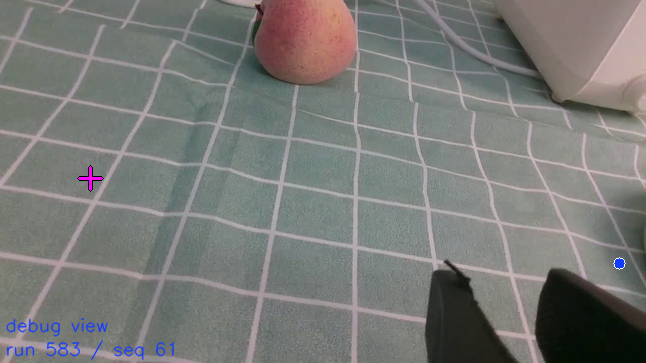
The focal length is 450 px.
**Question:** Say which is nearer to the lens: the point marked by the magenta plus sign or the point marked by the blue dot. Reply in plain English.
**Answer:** Going with the point marked by the magenta plus sign.

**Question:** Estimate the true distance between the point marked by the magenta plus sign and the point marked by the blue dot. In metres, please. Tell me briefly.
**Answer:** About 0.321m apart.

